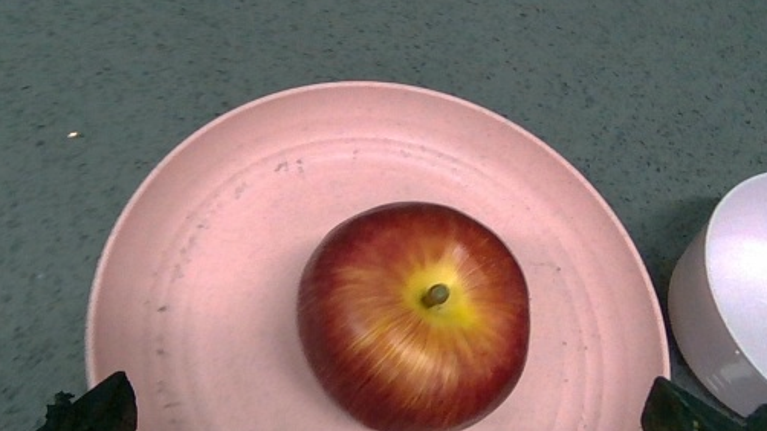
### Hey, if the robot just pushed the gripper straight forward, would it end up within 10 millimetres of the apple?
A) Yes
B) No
B

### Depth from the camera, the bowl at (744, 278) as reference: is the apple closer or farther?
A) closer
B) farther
A

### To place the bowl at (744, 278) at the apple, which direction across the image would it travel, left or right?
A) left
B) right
A

